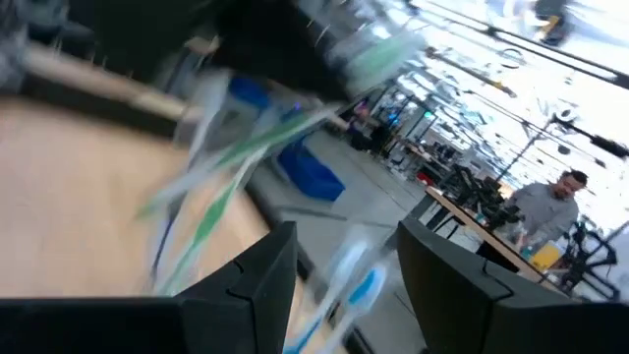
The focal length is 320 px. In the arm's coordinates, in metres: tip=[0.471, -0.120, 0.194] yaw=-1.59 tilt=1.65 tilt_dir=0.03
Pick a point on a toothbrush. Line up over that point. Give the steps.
Toothbrush: pixel (364, 296)
Spot straight below the gripper: below the image
Offset right in the image ~ 0.052 m
Offset up in the image ~ 0.060 m
Image right, in the arm's axes = (cos(yaw), sin(yaw)) = (cos(-1.59), sin(-1.59)) = (-0.019, -1.000)
Image up, in the arm's axes = (-sin(yaw), cos(yaw)) = (1.000, -0.019)
Move = offset right * image right + offset up * image up = 0.052 * (-0.019, -1.000) + 0.060 * (1.000, -0.019) = (0.059, -0.053) m
Target = tip + move = (0.471, -0.120) + (0.059, -0.053) = (0.530, -0.173) m
Distance to move = sqrt(0.059**2 + (-0.053)**2) = 0.079 m
Lined up before the move (within 0.02 m)? 0.079 >= 0.02, so no
